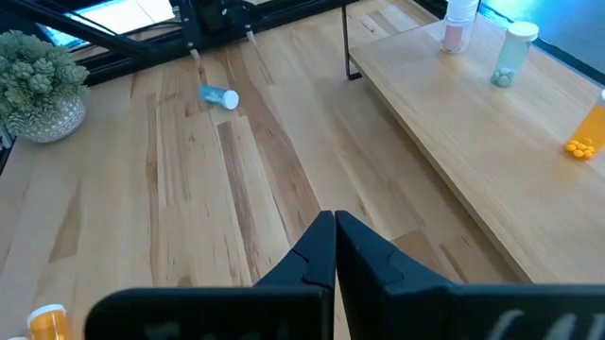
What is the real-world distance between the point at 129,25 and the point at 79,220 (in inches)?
20.84

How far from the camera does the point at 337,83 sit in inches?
17.90

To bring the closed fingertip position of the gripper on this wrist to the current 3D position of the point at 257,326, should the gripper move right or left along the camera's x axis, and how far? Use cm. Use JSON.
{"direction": "left", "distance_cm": 1.6}

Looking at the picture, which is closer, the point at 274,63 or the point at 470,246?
the point at 470,246

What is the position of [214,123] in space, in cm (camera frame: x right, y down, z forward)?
(-13.5, -6.8, 43.9)

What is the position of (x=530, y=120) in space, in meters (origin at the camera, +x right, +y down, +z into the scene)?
(0.223, -0.050, 0.303)

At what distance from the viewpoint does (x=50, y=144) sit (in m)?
0.463

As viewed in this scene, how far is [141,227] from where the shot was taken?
0.346 m

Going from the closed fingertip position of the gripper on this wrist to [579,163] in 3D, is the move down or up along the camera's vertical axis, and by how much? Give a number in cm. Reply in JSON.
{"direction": "up", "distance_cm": 2.4}

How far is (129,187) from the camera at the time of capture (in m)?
0.386

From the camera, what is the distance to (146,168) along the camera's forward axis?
0.402m

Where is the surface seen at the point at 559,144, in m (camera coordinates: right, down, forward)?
(0.233, -0.024, 0.281)

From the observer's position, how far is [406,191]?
0.328 metres

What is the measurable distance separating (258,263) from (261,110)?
0.749 feet

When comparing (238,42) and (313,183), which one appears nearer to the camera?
(313,183)

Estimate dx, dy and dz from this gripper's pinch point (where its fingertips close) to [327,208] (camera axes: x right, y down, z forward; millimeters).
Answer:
(10, 22, 219)

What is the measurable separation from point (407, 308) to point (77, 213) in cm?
44.2

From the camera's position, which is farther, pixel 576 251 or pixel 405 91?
pixel 405 91

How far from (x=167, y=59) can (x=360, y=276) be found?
23.92 inches

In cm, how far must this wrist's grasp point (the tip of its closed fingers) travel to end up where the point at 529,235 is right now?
20.7

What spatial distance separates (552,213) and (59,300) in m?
0.462

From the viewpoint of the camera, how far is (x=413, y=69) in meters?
0.377

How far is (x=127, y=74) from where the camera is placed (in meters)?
0.558

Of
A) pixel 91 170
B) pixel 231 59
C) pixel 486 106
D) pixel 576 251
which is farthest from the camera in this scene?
pixel 231 59

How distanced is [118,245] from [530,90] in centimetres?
48.1

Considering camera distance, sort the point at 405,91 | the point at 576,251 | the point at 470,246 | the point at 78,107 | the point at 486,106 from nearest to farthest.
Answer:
1. the point at 576,251
2. the point at 470,246
3. the point at 486,106
4. the point at 405,91
5. the point at 78,107

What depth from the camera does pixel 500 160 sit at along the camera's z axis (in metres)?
0.281
